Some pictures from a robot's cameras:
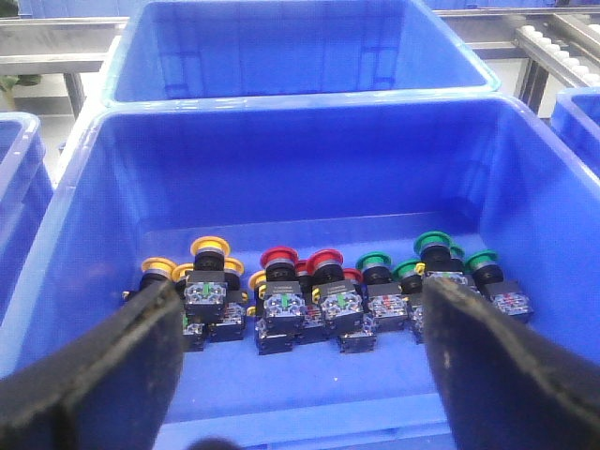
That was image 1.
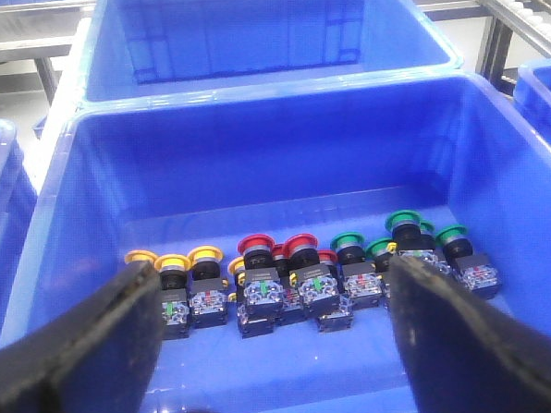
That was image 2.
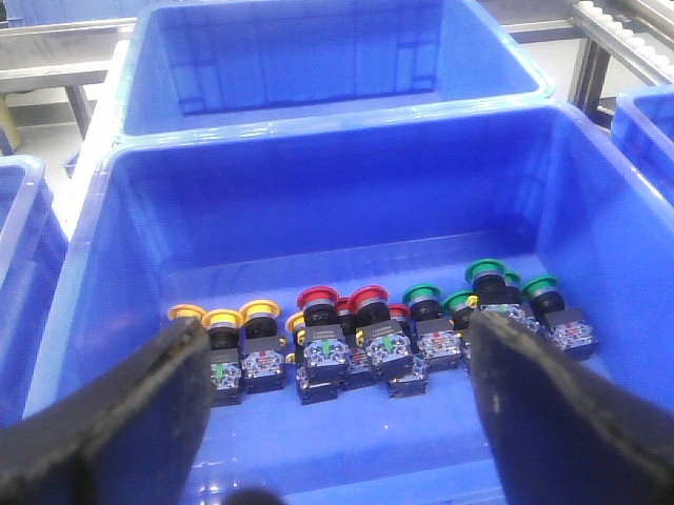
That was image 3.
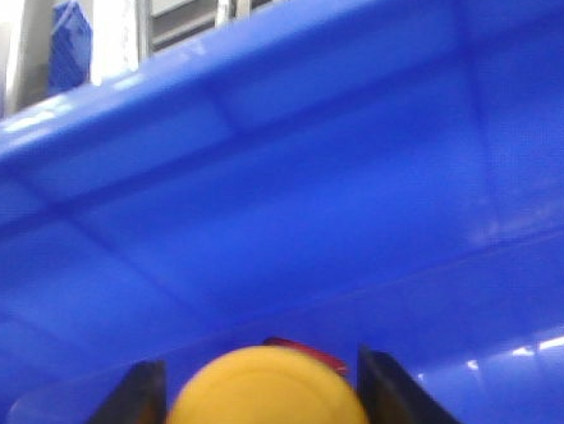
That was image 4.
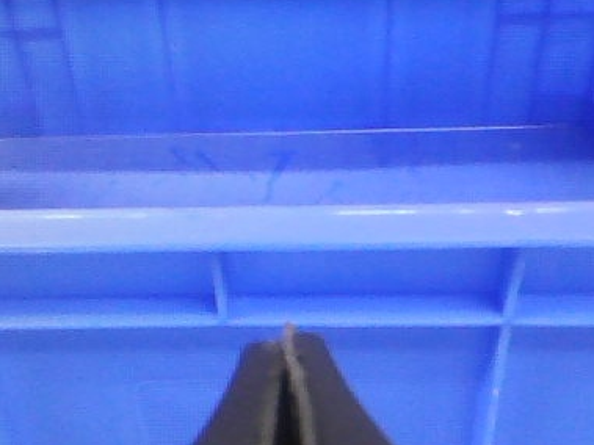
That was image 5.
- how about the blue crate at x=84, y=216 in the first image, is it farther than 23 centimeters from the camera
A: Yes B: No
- A
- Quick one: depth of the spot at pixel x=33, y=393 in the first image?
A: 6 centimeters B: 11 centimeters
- A
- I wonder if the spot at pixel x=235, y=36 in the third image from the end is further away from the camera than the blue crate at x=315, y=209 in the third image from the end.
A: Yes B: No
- A
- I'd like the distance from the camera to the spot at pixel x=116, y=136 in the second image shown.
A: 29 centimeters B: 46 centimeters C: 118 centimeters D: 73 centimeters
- B
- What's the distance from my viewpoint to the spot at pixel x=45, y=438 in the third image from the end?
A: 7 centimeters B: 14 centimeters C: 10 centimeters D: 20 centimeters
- A
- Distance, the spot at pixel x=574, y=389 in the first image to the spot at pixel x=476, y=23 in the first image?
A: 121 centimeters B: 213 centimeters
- A
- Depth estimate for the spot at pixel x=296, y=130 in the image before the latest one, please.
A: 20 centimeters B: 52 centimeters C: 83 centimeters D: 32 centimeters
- A
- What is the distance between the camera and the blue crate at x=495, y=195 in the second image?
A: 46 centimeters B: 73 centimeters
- A
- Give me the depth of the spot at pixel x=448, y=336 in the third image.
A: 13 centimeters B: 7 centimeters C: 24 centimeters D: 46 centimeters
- D
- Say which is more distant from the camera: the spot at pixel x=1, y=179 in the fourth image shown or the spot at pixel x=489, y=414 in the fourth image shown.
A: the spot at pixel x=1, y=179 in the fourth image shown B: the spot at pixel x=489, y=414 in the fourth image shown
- B
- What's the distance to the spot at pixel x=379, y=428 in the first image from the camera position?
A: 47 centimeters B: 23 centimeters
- B
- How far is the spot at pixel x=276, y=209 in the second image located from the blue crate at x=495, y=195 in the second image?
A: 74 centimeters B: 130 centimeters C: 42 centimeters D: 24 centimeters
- D
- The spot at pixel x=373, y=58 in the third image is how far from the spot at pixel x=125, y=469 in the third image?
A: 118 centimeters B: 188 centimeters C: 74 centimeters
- C
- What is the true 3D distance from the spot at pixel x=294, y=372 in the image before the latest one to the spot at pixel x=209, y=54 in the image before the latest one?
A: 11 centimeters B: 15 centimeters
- A
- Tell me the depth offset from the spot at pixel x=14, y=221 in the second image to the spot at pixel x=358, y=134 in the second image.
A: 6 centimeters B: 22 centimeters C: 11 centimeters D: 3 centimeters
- C
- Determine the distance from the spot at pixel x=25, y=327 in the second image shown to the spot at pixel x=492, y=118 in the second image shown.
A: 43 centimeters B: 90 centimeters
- A
